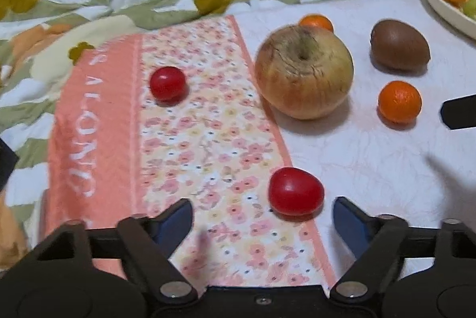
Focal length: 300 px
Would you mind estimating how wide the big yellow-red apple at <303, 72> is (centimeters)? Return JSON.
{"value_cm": 7.1}
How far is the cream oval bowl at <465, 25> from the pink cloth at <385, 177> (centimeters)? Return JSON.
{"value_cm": 25.0}
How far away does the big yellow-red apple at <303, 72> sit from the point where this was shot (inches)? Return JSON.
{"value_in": 7.5}
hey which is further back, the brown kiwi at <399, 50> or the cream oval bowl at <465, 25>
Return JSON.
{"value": "cream oval bowl"}
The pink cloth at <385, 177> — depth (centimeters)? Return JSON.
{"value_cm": 20.0}
